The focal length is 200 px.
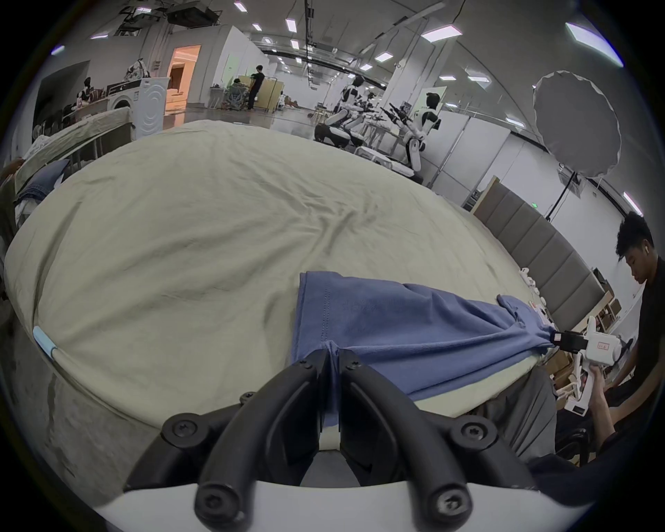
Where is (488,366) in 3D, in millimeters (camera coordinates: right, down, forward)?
(226, 145, 201)

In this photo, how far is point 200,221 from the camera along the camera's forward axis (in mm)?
216

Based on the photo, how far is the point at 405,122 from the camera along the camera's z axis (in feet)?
6.246

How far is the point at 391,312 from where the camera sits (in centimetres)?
19.3

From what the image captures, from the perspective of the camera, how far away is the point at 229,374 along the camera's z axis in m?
0.122

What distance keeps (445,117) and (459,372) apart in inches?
184.07

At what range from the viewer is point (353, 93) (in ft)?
8.671

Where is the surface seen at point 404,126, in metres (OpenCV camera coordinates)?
(0.965, -1.900, 2.107)

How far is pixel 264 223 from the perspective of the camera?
0.844 ft

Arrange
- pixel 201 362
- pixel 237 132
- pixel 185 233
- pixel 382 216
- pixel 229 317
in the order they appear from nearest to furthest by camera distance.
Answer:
pixel 201 362
pixel 229 317
pixel 185 233
pixel 382 216
pixel 237 132

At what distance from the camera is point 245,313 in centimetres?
16.3

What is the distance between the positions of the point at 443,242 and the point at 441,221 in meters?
0.213

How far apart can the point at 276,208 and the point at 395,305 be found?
0.737 ft

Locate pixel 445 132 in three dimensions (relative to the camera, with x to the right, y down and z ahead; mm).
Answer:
(2220, -2654, 2864)

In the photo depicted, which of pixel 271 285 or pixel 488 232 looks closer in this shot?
pixel 271 285

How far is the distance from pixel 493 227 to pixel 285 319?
1514 millimetres

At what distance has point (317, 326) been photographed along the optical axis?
0.161m

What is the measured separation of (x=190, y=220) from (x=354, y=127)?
550.0cm

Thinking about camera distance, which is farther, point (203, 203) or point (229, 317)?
point (203, 203)

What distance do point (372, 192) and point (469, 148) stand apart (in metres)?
3.317

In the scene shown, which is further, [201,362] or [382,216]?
[382,216]

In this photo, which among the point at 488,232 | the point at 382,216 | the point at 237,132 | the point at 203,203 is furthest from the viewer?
the point at 488,232

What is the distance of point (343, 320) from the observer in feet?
0.559
